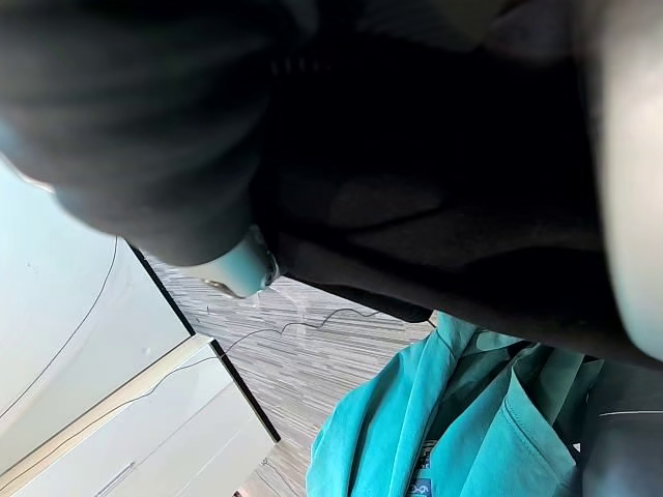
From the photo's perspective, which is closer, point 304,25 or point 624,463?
point 304,25

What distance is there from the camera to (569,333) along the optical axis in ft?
0.219

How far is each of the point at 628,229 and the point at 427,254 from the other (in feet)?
0.120

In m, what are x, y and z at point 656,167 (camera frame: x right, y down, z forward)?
(0.051, -0.014, 0.046)

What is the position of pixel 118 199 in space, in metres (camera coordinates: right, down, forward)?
(-0.040, -0.012, 0.060)

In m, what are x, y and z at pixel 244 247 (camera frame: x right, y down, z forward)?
(-0.021, -0.003, 0.083)

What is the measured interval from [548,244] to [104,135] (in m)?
0.094

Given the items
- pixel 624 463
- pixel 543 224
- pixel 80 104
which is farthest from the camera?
pixel 624 463

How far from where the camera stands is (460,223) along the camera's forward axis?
7.8 centimetres

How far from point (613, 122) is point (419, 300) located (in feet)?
0.163

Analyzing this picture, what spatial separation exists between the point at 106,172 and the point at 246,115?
0.027m

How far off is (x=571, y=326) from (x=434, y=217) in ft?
0.123

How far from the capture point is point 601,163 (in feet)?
0.186

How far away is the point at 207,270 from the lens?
0.084 metres

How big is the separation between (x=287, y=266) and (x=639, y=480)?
185 millimetres

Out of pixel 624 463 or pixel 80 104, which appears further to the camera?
pixel 624 463

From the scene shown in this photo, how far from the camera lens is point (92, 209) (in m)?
0.063

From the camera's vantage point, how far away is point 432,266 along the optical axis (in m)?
0.077

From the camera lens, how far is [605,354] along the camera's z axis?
66 mm

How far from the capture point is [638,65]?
43 mm

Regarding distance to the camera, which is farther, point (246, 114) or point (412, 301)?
point (412, 301)

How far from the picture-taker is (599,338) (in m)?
0.065

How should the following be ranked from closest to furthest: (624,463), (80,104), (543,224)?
1. (80,104)
2. (543,224)
3. (624,463)
